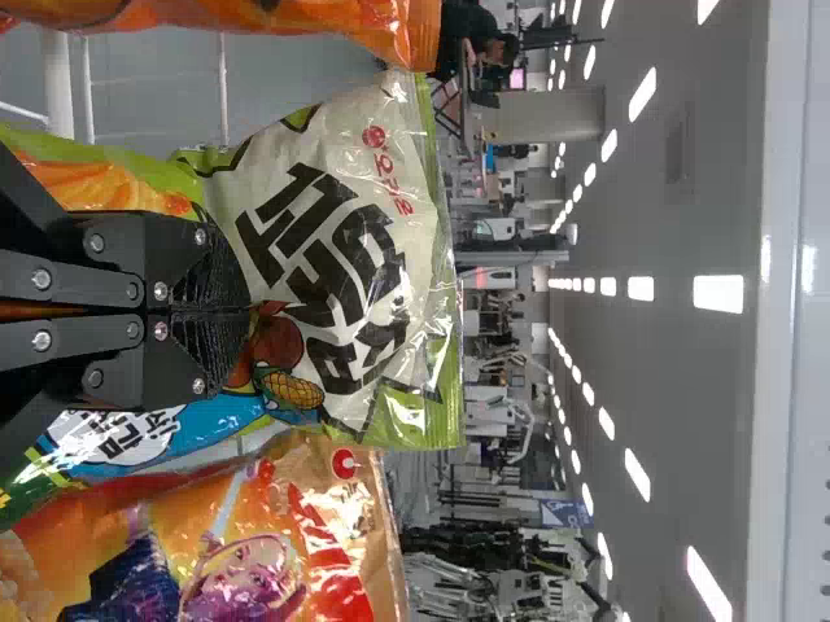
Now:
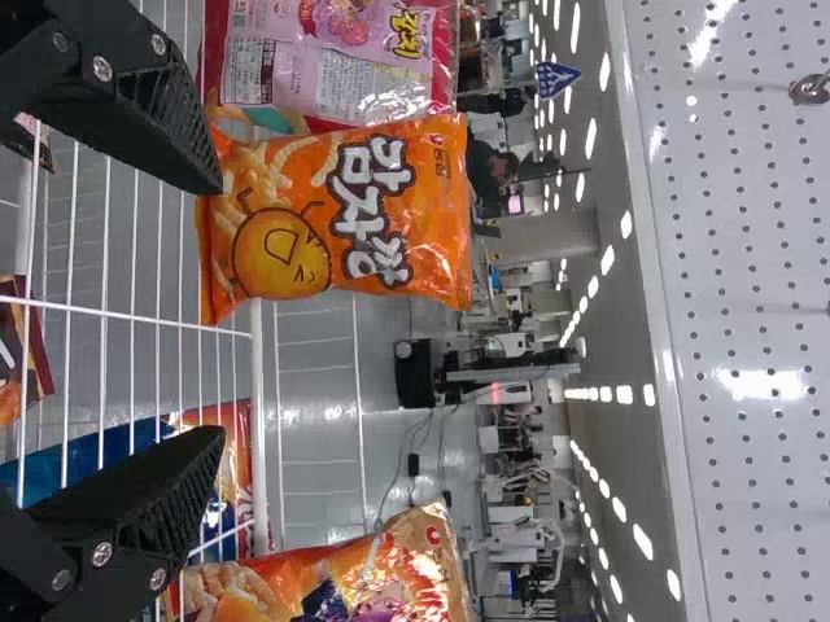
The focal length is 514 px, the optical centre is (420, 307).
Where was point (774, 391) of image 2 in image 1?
out of view
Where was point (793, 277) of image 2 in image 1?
out of view
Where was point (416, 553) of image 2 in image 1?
[313, 493]
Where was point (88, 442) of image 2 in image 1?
out of view
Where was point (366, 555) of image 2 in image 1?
[219, 498]
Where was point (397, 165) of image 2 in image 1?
out of view
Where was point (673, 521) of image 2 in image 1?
[748, 467]
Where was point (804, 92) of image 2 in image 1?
out of view
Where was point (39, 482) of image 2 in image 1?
out of view
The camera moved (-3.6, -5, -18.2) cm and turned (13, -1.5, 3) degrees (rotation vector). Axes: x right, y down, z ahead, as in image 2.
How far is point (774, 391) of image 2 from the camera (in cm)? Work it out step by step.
In image 1: out of view, so can't triangulate
Depth by eye ≈ 37.3 cm
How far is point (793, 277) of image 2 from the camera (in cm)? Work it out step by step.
In image 1: out of view, so can't triangulate
Depth by eye ≈ 38.0 cm
